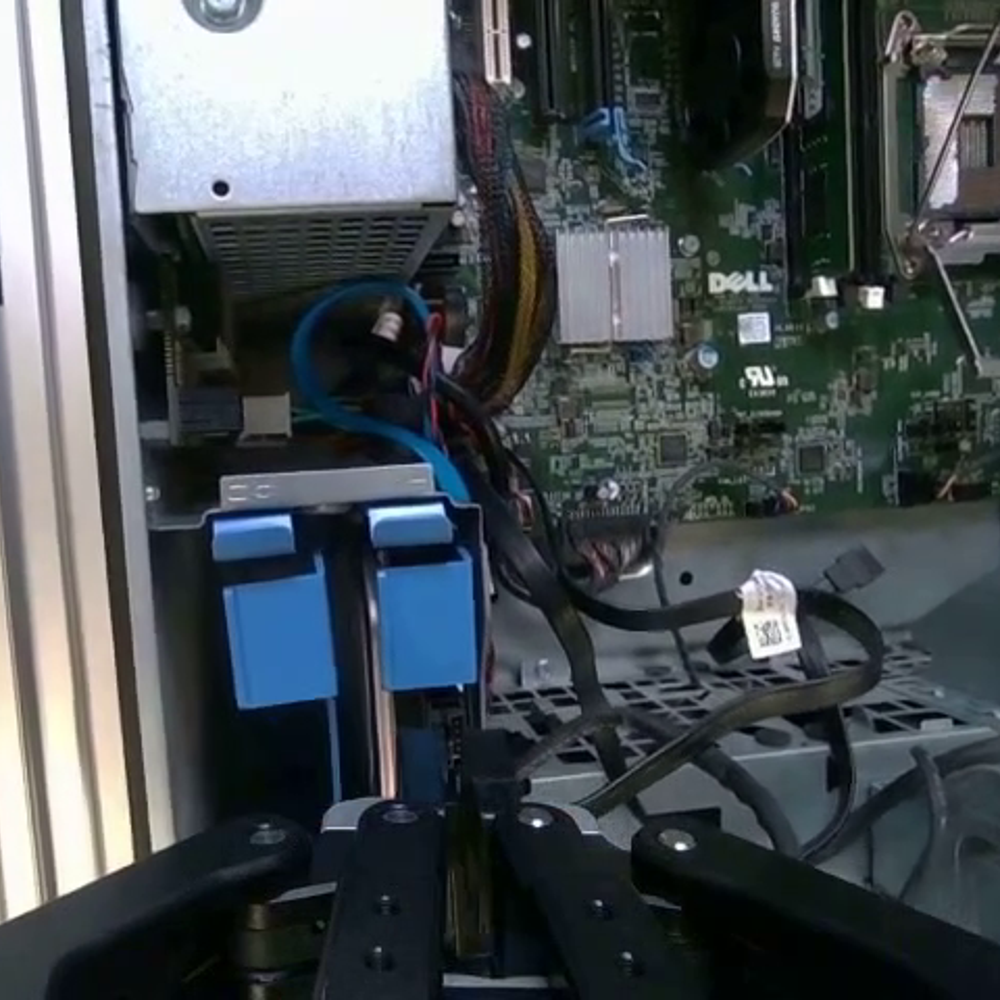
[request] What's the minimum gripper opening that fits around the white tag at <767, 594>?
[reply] 1.4 cm
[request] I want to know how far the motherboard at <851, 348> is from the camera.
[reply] 32.3 cm
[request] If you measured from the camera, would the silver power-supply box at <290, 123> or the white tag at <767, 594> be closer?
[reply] the silver power-supply box
